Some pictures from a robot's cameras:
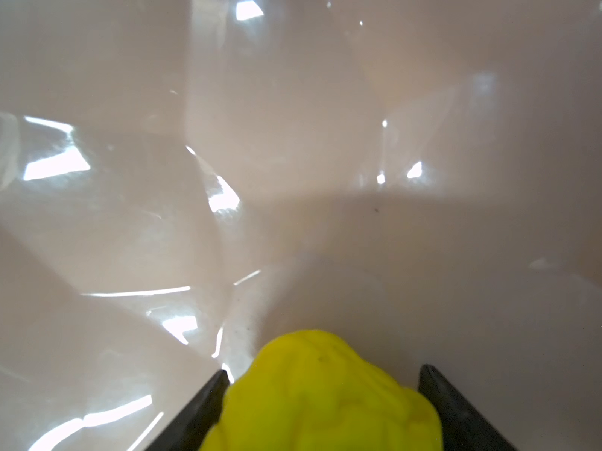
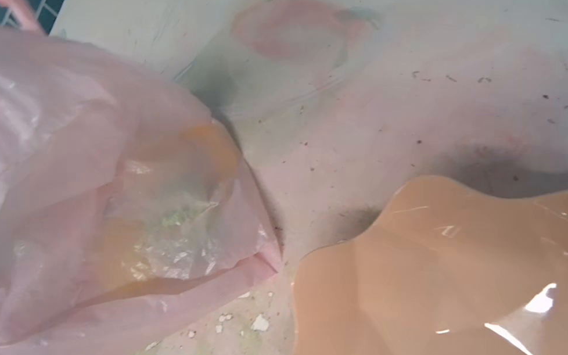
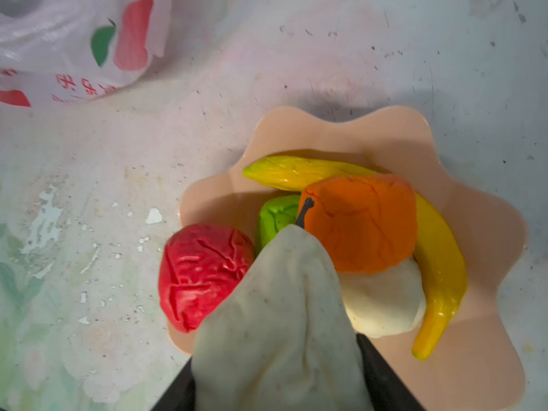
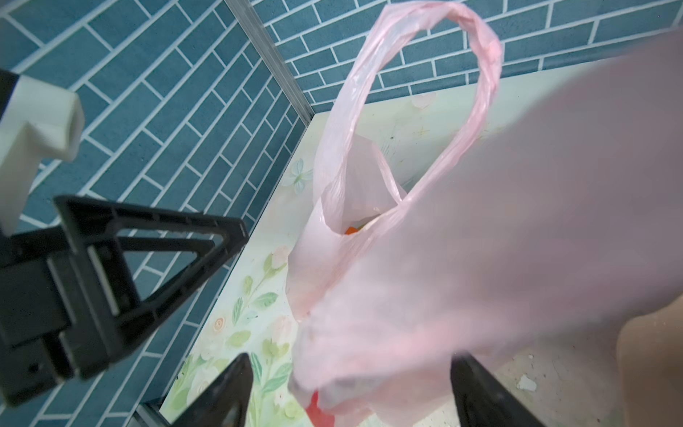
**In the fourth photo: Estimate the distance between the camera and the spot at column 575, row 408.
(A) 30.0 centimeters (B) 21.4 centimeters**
B

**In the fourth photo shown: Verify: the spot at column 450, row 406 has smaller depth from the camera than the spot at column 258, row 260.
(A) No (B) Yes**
B

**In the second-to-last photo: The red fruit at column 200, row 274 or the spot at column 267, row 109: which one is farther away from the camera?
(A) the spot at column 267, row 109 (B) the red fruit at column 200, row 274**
A

